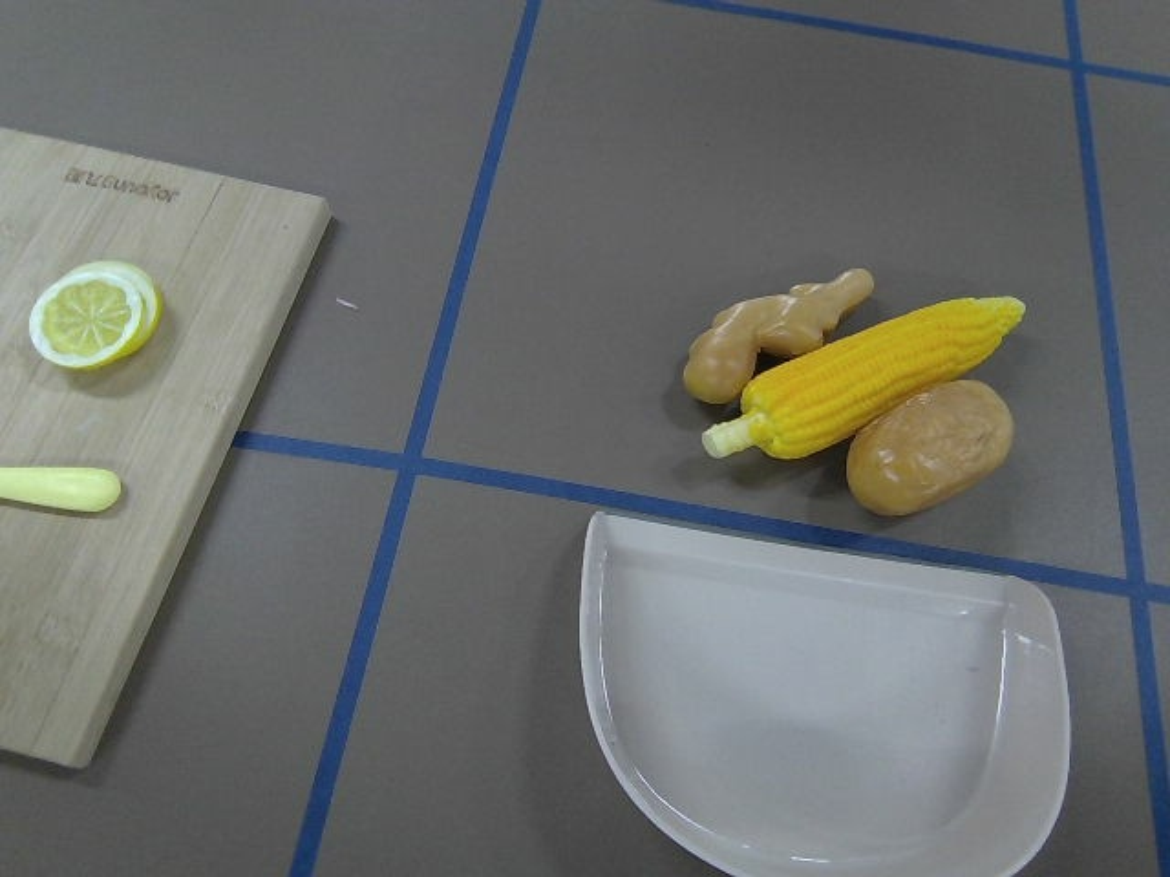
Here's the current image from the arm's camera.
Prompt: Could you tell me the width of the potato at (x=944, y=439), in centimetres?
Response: 5.1 centimetres

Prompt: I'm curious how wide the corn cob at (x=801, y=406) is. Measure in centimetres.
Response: 4.4 centimetres

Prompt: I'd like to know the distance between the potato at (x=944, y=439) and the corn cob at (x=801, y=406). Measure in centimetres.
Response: 7.1 centimetres

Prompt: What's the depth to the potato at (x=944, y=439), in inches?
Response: 16.6 inches

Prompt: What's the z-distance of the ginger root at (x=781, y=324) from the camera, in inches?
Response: 18.7 inches

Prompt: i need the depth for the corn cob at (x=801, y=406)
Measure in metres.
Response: 0.437 metres

